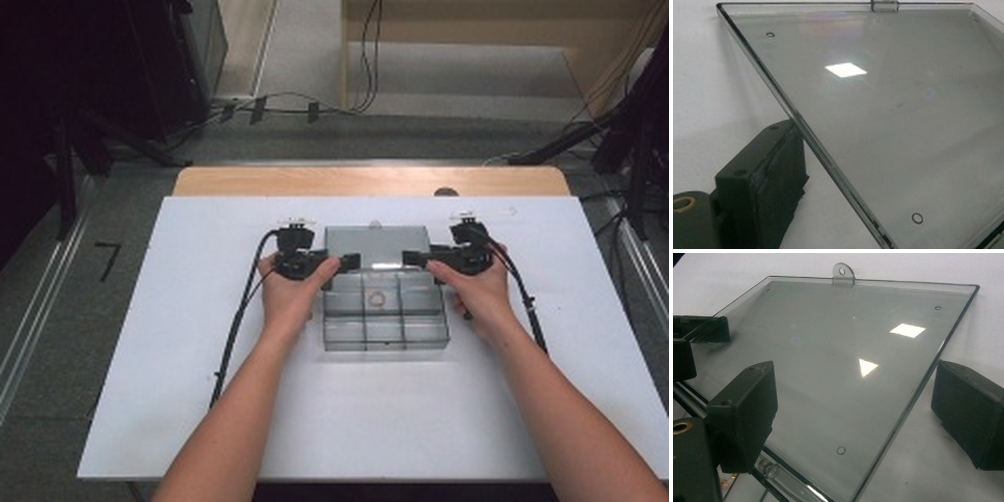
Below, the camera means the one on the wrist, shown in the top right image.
What distance is the spot at pixel (805, 31) from the camera at? No need to be exact. Don't use digits. Fourteen centimetres
Estimate the distance between the camera and the spot at pixel (809, 24). No need to be exact. Don't use digits. Fourteen centimetres
The spot at pixel (763, 12) is it farther from camera than the spot at pixel (981, 214)? Yes
distance from camera to the spot at pixel (861, 65)? No need to be exact. Don't use digits. Fourteen centimetres
